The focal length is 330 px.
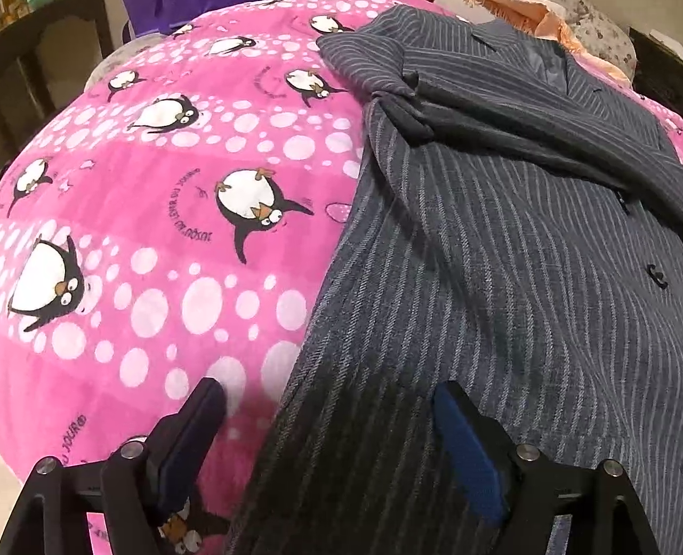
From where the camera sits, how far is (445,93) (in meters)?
0.16

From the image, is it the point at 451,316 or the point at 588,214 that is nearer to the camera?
the point at 451,316

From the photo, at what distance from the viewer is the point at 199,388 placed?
96 mm

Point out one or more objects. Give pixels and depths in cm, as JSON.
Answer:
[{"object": "coat", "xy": [519, 287], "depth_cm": 11.1}]

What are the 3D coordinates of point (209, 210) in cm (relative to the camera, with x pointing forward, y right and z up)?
(14.8, -6.3, 3.3)

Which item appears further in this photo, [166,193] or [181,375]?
[166,193]

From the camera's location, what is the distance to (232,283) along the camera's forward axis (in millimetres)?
129

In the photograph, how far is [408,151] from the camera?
144 millimetres

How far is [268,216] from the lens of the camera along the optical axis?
0.15m

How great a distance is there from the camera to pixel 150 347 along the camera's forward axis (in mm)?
110

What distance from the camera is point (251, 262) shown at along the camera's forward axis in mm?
135

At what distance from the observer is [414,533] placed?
8.1 cm

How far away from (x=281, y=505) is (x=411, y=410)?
5.4cm

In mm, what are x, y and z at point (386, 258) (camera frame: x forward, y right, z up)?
(133, 18, 8)

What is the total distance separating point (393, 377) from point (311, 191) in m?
0.10

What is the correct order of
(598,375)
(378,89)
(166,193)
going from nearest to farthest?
1. (598,375)
2. (166,193)
3. (378,89)

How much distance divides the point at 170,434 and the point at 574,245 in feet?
0.65

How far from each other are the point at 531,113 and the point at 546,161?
1.34 inches
